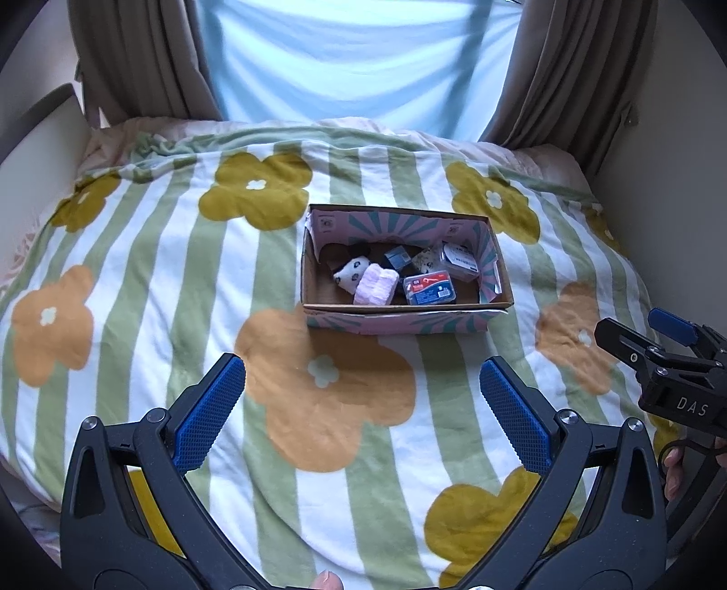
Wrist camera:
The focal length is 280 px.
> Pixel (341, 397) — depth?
roughly 417 mm
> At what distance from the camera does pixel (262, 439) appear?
roughly 351 mm
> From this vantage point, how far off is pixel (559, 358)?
roughly 468 mm
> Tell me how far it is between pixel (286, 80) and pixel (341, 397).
roughly 1039 mm
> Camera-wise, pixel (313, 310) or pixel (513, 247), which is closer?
pixel (313, 310)
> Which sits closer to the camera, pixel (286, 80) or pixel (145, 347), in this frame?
pixel (145, 347)
